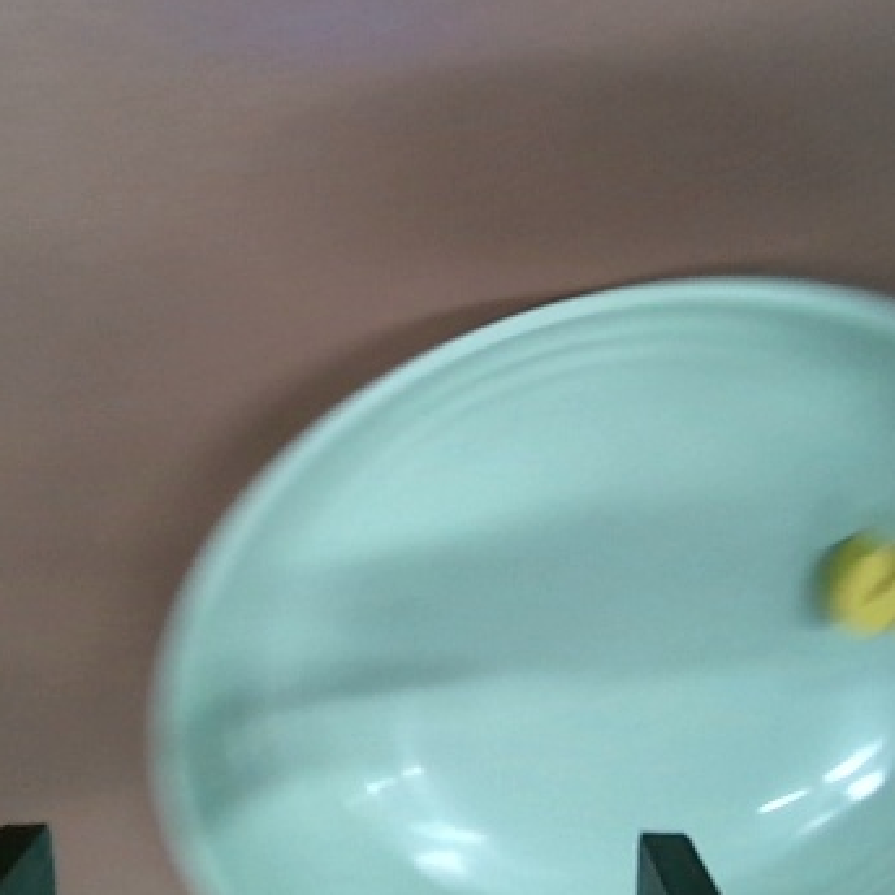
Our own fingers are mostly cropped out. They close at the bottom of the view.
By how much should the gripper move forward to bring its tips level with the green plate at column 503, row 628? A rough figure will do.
around 2 inches

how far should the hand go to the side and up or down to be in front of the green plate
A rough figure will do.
right 1 inch; up 1 inch

